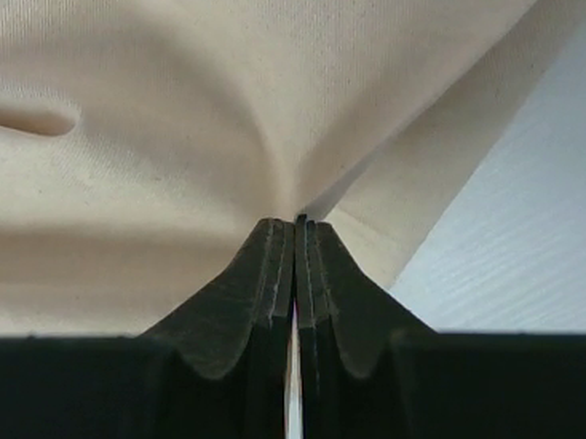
In the gripper's forward direction, the gap from the tips to the cloth seen at (120, 13) measures 4.6 cm.
Compared with the fingertips, the cloth seen at (120, 13) sits off to the side by 4.2 cm left.
